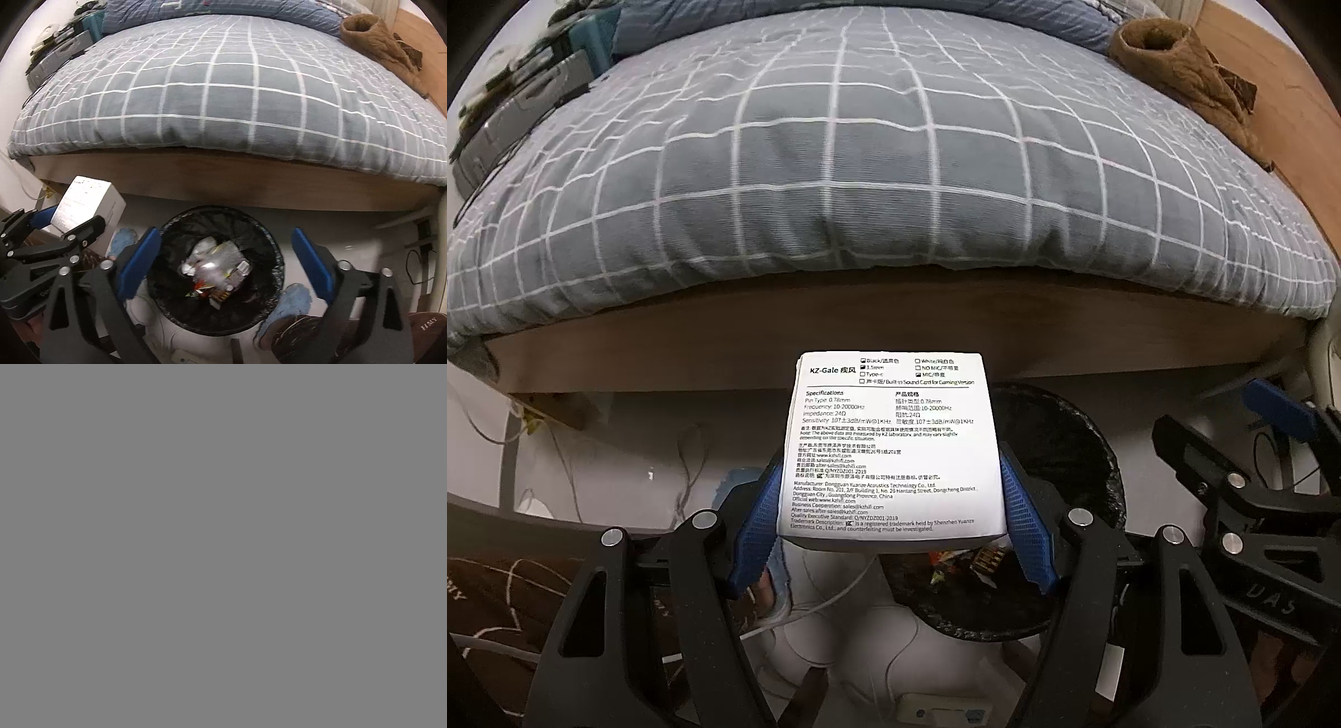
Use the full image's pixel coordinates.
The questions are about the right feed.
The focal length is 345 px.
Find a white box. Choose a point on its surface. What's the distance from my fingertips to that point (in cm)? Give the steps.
Where the fingertips would meet: at (890, 457), depth ≈ 13.1 cm
White box: at (891, 455), depth ≈ 10.3 cm
Ahead = object depth − fingertip depth = 10.3 − 13.1 = -2.8 cm
Right of the fingertips ≈ 0.0 cm
Down from the fingertips ≈ -0.8 cm
Total distance = √(ahead² + right² + down²) = √((-2.8)² + 0.0² + (-0.8)²) = 2.9 cm
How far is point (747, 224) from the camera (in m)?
0.144
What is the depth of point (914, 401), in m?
0.115
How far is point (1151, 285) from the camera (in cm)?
18.2
